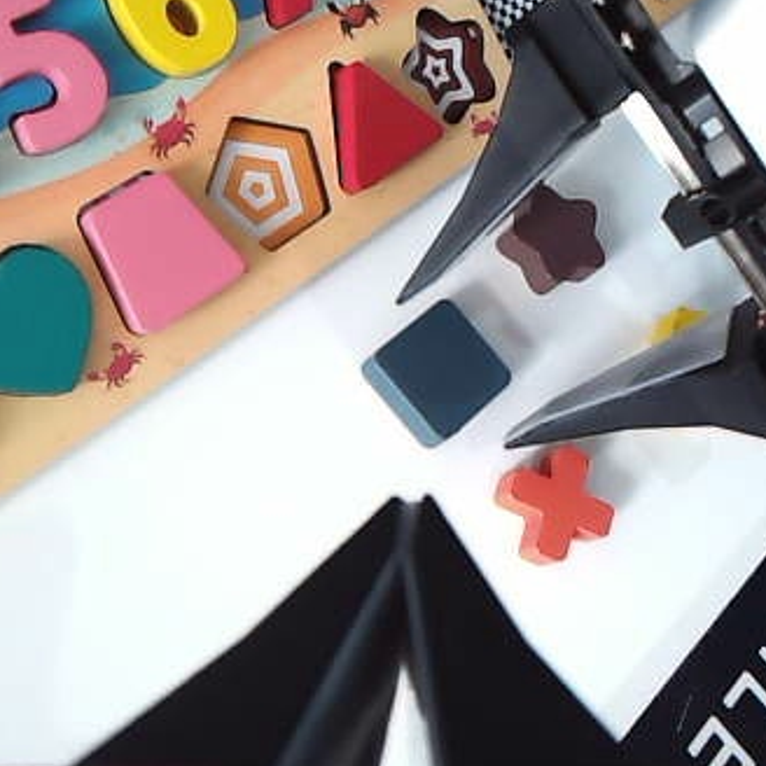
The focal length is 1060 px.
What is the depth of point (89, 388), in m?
0.281
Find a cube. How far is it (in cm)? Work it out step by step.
Location: (435, 370)
Endpoints: (403, 332), (476, 417)
Size in the image = sqrt((476 - 403)**2 + (417 - 332)**2) = 112 px
True size ~ 3.0 cm
Distance from the camera = focal length * true size / size in the image = 1060 * 3.0 / 112 = 28.4 cm
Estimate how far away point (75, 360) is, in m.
0.275
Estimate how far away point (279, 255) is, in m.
0.314
